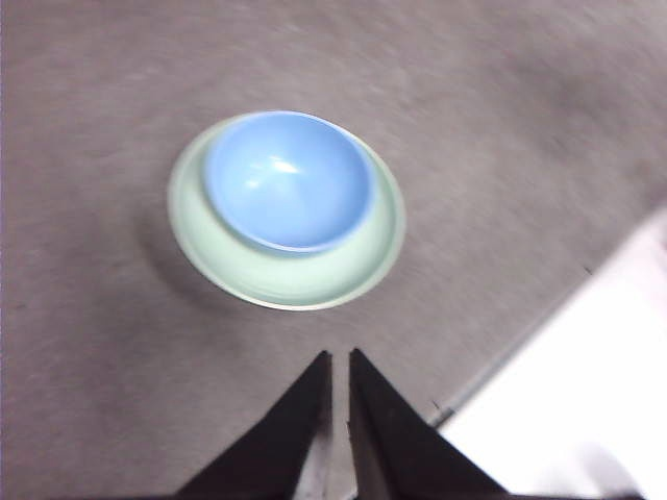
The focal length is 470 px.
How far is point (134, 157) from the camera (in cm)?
43.1
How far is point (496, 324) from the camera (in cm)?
42.7
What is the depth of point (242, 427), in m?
0.347
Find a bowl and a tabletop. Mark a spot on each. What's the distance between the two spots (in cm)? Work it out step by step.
Bowl: at (287, 179), depth ≈ 44.2 cm
Tabletop: at (94, 344), depth ≈ 35.3 cm
Gap across the image ≈ 19.0 cm
Depth gap = 44.2 - 35.3 = 8.9 cm
Distance = √(gap across the image² + depth gap²) = √(19.0² + 8.9²) = 21.0 cm
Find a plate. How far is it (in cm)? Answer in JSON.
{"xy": [302, 286], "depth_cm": 39.9}
